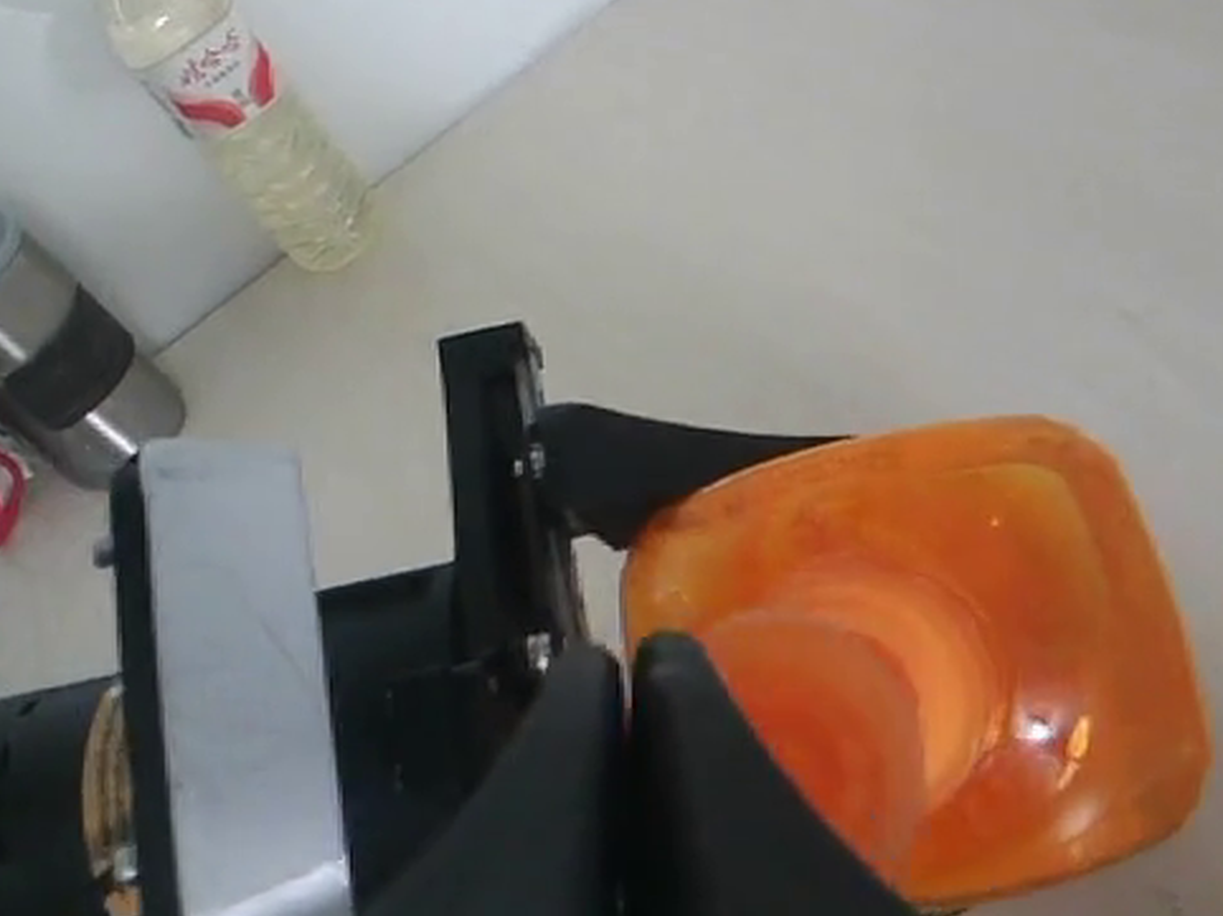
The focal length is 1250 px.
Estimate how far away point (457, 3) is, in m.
0.718
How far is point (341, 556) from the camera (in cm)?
51.2
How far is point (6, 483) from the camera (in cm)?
63.6
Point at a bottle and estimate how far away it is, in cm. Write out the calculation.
Position in the image: (176, 34)
Opposite edges: (168, 111), (254, 37)
Span in pixels = √((254 − 168)² + (111 − 37)²) = 113 px
Physical span ≈ 5.4 cm
Depth = focal length × physical span / span in pixels = 1250 × 5.4 / 113 = 59.7 cm
